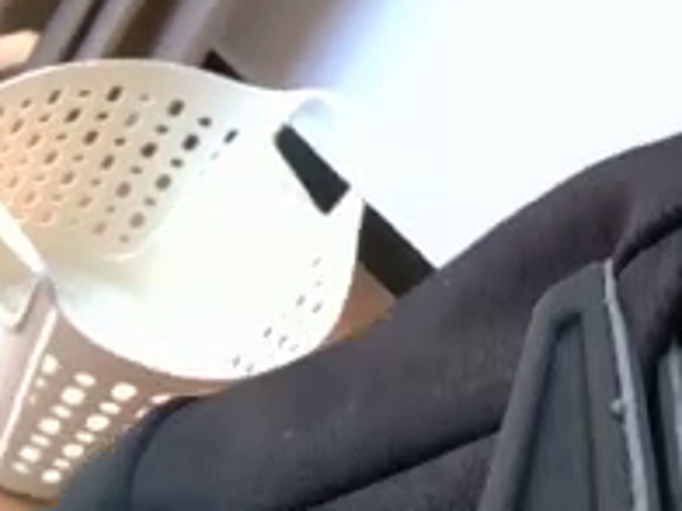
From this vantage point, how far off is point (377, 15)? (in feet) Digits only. 4.8
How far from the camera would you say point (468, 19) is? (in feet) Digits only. 4.6
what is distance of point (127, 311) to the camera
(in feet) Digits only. 4.5
